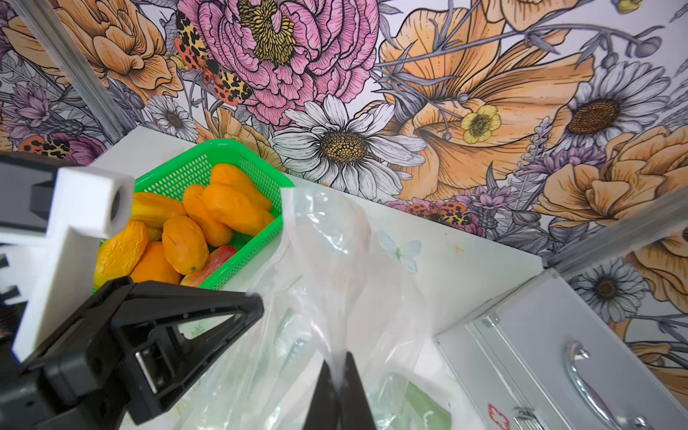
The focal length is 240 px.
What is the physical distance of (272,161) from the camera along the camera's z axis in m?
0.624

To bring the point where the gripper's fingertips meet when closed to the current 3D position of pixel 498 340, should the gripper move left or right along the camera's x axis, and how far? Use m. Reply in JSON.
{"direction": "right", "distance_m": 0.214}

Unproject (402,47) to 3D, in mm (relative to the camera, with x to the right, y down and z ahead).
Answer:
(96, -245, 357)

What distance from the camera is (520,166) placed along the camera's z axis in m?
0.443

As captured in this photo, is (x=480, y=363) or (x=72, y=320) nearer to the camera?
(x=72, y=320)

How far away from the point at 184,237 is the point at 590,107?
0.639m

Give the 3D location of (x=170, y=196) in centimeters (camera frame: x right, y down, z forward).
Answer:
(-35.2, -5.5, 50.6)

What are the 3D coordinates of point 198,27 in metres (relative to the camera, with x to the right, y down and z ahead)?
(-0.243, -0.322, 0.420)

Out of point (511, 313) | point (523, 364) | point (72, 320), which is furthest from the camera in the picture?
point (511, 313)

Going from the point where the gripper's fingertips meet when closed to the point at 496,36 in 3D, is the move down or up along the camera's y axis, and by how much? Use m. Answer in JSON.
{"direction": "up", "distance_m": 0.283}

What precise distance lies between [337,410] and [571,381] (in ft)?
1.277

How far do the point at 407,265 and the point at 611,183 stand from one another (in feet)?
1.226

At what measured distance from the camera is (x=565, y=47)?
30.6cm

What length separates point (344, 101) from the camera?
0.446 m

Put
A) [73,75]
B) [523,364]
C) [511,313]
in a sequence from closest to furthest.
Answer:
1. [523,364]
2. [511,313]
3. [73,75]

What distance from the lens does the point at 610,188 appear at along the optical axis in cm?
42.5

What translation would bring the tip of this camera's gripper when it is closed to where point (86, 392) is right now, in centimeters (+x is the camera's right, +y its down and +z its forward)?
(-11.7, 2.2, 1.6)

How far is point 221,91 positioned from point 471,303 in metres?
0.671

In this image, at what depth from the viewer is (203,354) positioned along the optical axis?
162 millimetres

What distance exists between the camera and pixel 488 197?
516 millimetres

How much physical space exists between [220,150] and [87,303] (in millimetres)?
454

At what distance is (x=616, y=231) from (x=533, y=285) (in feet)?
0.958

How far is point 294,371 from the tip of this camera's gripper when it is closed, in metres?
0.370

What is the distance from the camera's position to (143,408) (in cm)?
14.1

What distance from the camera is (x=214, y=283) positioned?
383mm

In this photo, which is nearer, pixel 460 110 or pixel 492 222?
pixel 460 110

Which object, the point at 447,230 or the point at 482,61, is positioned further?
the point at 447,230
